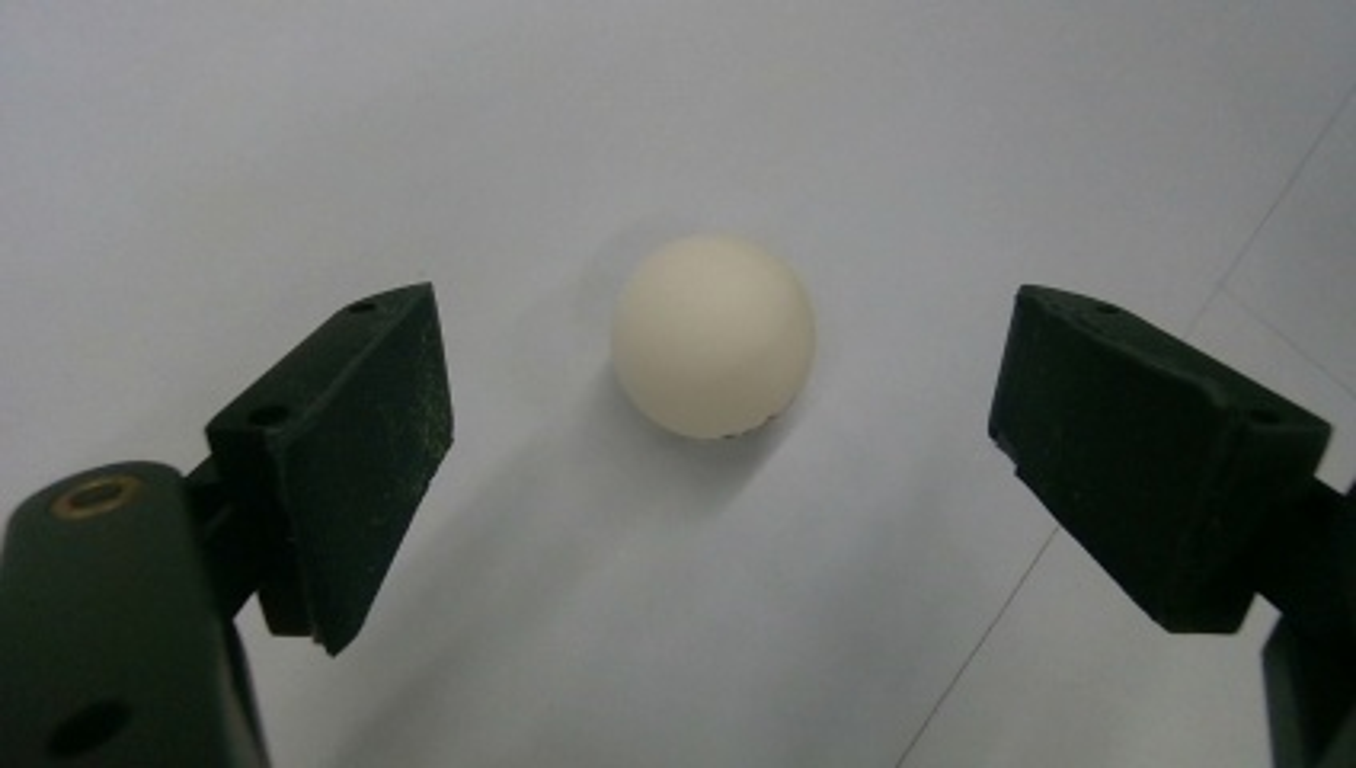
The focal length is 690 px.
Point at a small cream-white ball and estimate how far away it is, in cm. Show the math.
Position in the image: (714, 337)
Edge pixels: (612, 336), (813, 336)
Apparent span = 813 − 612 = 201 px
Actual span ≈ 3.7 cm
Depth = focal length × actual span / apparent span = 690 × 3.7 / 201 = 12.7 cm
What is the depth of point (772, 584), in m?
0.141
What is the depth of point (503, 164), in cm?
16.7
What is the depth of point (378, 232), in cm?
15.5
